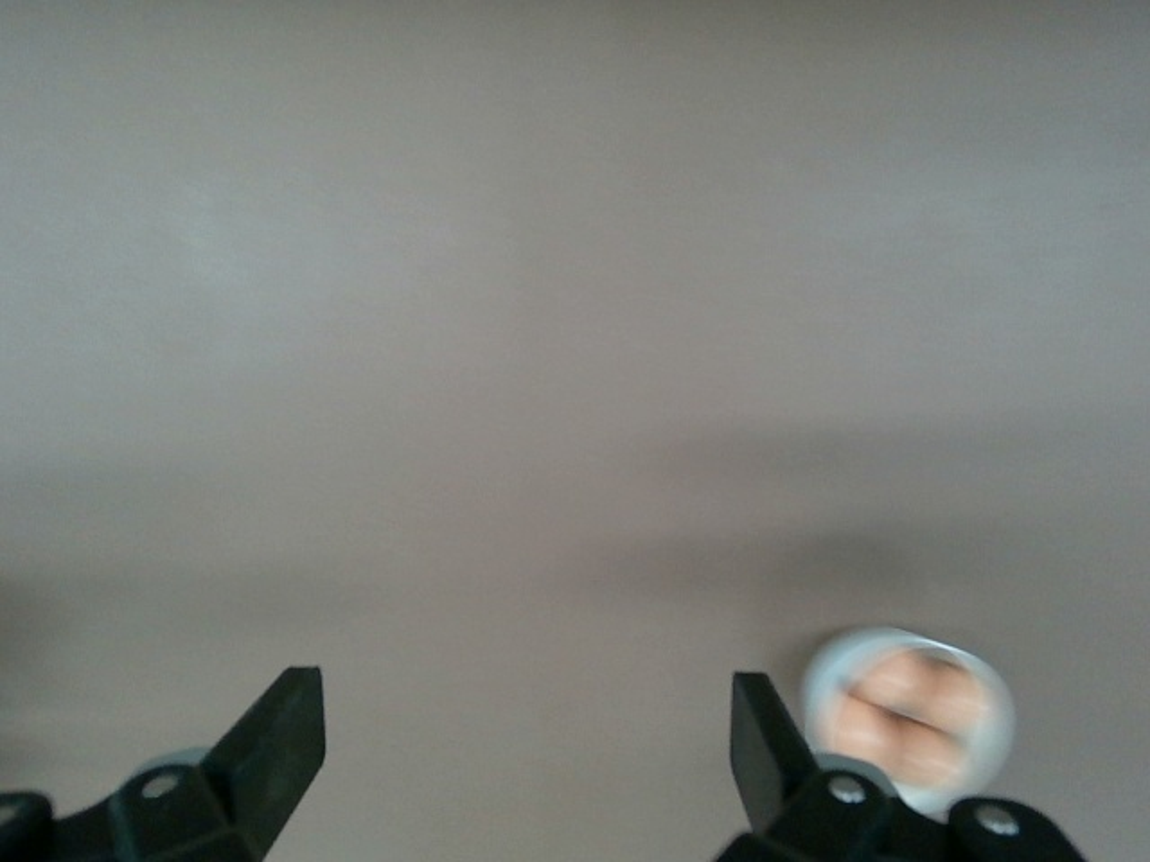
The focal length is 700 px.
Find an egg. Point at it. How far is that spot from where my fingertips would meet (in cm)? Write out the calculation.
Where the fingertips would meet: pixel (533, 686), depth ≈ 16.4 cm
Egg: pixel (931, 758), depth ≈ 43.5 cm
Forward = object depth - fingertip depth = 43.5 - 16.4 = 27.1 cm
Right of the fingertips ≈ 23.3 cm
Down from the fingertips ≈ 14.6 cm
Total distance = sqrt(forward^2 + right^2 + down^2) = sqrt(27.1^2 + 23.3^2 + 14.6^2) = 38.6 cm
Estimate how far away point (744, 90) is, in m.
0.425
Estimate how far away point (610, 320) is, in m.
0.444
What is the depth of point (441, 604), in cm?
46.9
